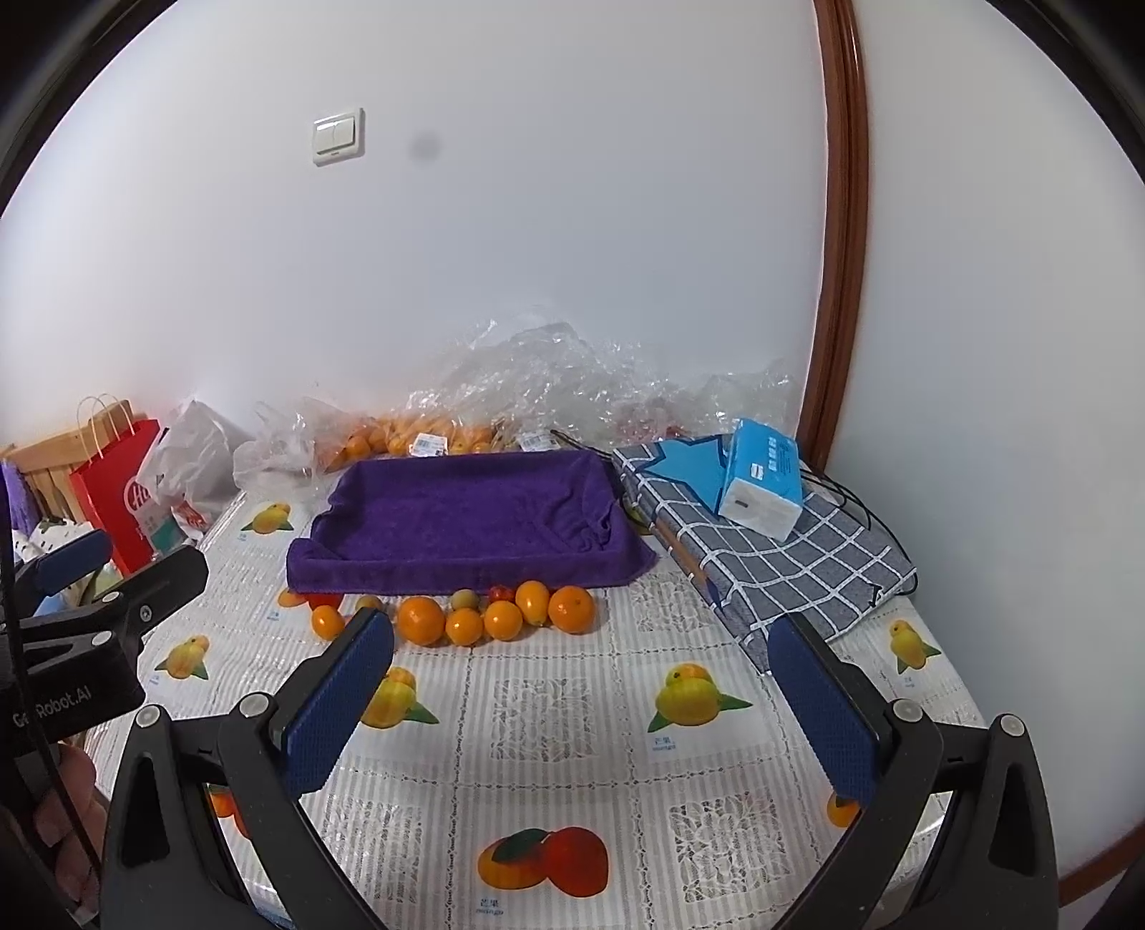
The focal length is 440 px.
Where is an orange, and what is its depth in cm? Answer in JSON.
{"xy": [570, 608], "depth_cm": 36.7}
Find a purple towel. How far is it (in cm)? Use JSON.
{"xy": [443, 524], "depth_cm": 49.7}
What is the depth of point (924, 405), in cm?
47.7
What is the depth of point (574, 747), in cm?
28.0
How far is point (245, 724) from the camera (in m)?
0.055
